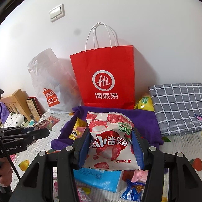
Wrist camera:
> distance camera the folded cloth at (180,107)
29.4 centimeters
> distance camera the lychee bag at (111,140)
9.5 centimeters
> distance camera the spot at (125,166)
8.1 centimeters
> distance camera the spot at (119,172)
16.7 centimeters
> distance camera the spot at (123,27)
29.1 centimeters
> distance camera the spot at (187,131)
22.7 centimeters
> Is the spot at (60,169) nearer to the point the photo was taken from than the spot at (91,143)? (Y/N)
Y
